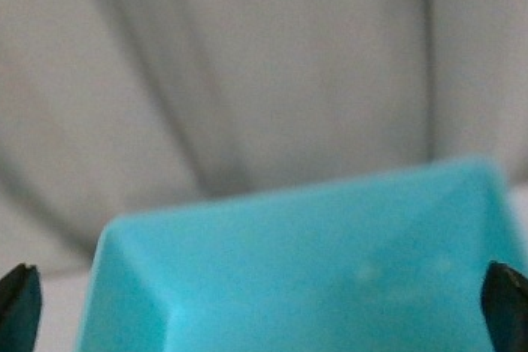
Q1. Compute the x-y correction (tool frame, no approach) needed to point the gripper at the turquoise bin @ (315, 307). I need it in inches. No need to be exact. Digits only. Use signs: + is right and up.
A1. 3, -9

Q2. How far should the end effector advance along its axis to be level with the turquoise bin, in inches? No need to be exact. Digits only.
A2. 8

